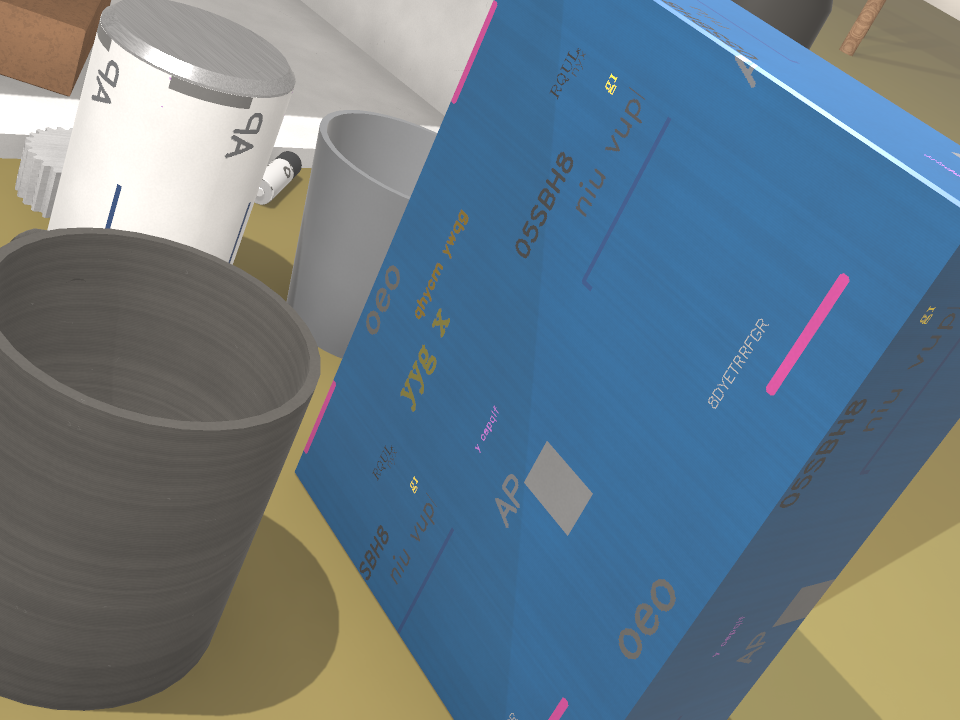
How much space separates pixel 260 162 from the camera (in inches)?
17.00

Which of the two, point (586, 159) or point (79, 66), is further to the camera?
point (79, 66)

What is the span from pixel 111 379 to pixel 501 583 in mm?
130

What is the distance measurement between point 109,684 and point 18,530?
5.5cm

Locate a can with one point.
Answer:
(173,126)

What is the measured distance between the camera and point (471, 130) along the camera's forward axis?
331mm

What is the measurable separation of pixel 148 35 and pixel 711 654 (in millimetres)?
284

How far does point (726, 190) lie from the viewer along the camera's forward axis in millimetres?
262

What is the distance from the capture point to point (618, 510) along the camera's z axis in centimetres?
28.9

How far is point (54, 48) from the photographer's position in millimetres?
546

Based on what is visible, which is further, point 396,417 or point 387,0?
point 387,0

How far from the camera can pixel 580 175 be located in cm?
29.8

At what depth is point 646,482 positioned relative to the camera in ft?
0.926

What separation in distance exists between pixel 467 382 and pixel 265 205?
282mm

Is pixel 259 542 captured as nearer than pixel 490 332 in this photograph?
No

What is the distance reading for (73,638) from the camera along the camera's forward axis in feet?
0.908

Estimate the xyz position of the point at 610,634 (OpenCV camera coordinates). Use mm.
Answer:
(34, 72, 292)

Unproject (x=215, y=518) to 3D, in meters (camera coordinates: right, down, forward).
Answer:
(-0.065, 0.039, 0.272)
